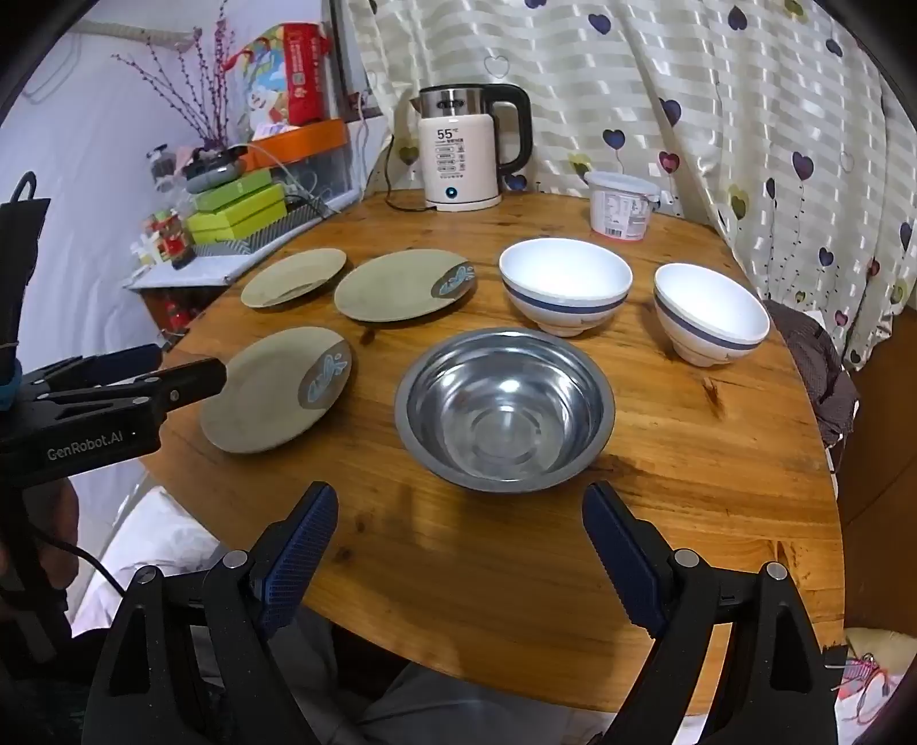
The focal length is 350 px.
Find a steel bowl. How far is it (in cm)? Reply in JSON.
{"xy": [498, 410], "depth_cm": 24.3}
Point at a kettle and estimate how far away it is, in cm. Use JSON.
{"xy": [459, 167], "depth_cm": 51.1}
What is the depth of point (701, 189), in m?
0.454
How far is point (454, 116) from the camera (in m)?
0.456
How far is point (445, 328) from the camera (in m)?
0.321
